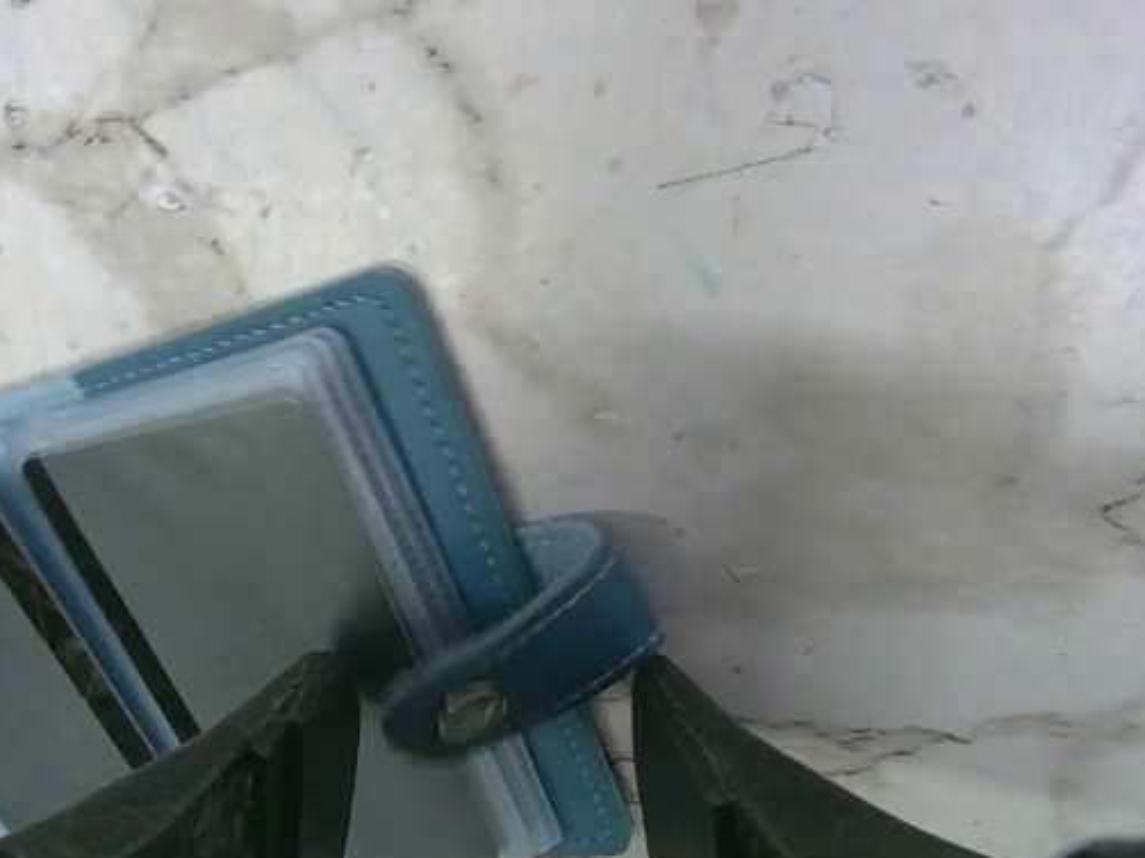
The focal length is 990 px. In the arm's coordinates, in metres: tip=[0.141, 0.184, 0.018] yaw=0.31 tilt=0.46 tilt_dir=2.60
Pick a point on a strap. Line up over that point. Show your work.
Strap: pixel (545, 661)
Where the gripper would land: (492, 677)
Offset right in the image ~ 0.011 m
Offset up in the image ~ 0.010 m
Image right, in the arm's axes = (cos(yaw), sin(yaw)) = (cos(0.31), sin(0.31)) = (0.952, 0.305)
Image up, in the arm's axes = (-sin(yaw), cos(yaw)) = (-0.305, 0.952)
Move = offset right * image right + offset up * image up = 0.011 * (0.952, 0.305) + 0.010 * (-0.305, 0.952) = (0.007, 0.013) m
Target = tip + move = (0.141, 0.184) + (0.007, 0.013) = (0.148, 0.197) m
Distance to move = sqrt(0.007**2 + 0.013**2) = 0.015 m
Lined up already (within 0.02 m)? 0.015 < 0.02, so yes
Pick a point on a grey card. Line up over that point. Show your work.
Grey card: pixel (203, 513)
Where the gripper would land: (492, 677)
Offset right in the image ~ -0.046 m
Offset up in the image ~ 0.021 m
Image right, in the arm's axes = (cos(yaw), sin(yaw)) = (cos(0.31), sin(0.31)) = (0.952, 0.305)
Image up, in the arm's axes = (-sin(yaw), cos(yaw)) = (-0.305, 0.952)
Move = offset right * image right + offset up * image up = -0.046 * (0.952, 0.305) + 0.021 * (-0.305, 0.952) = (-0.050, 0.006) m
Target = tip + move = (0.141, 0.184) + (-0.050, 0.006) = (0.091, 0.190) m
Distance to move = sqrt((-0.050)**2 + 0.006**2) = 0.050 m
Lined up already (within 0.02 m)? 0.050 >= 0.02, so no
